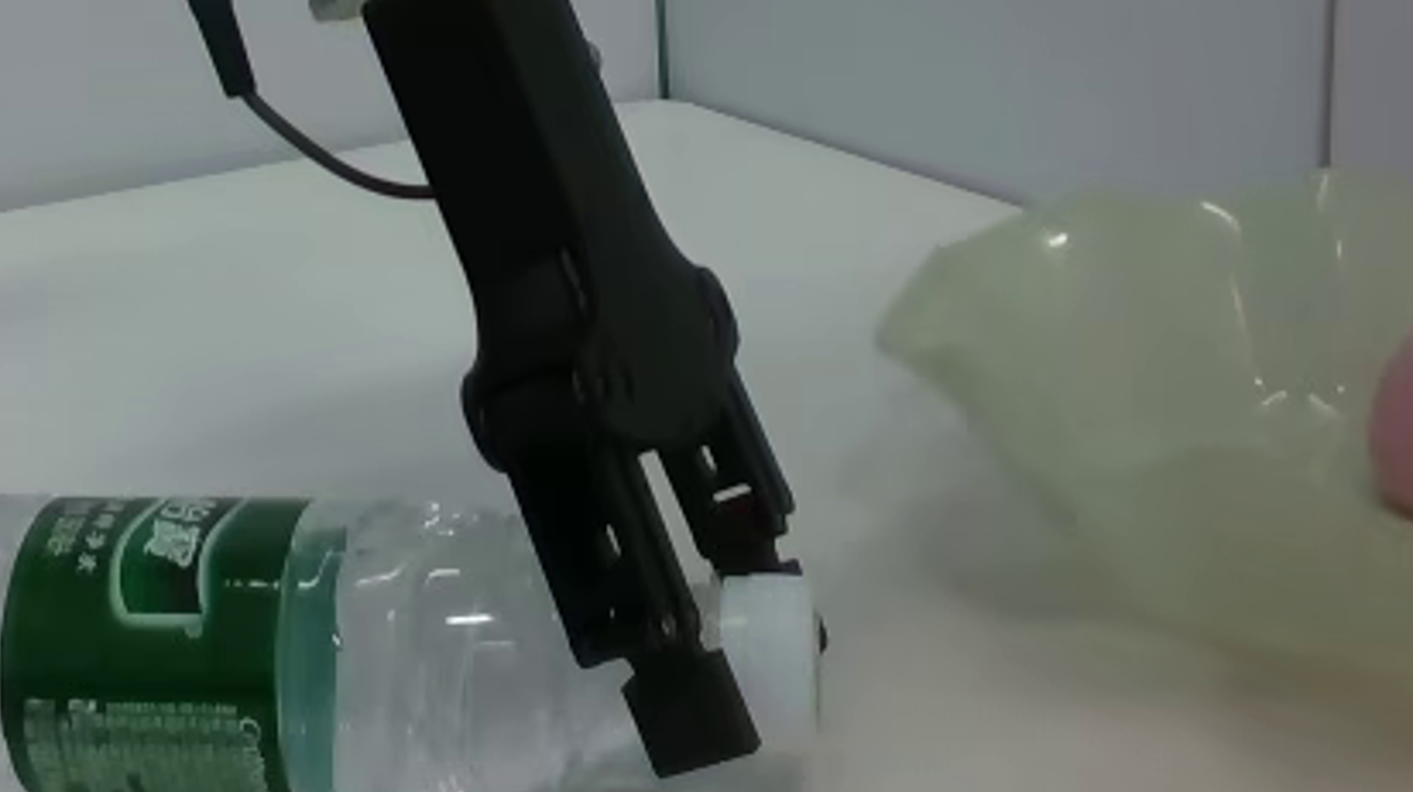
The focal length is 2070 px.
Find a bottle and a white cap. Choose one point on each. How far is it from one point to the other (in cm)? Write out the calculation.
Bottle: pixel (183, 701), depth ≈ 37.8 cm
White cap: pixel (787, 636), depth ≈ 37.7 cm
Offset across the image ≈ 11.0 cm
Depth offset = 37.8 − 37.7 = 0.1 cm
Total distance = √(offset across the image² + depth offset²) = √(11.0² + 0.1²) = 11.0 cm
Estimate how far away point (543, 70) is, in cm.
34.8
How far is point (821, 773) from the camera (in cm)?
40.7
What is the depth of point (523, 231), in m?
0.347
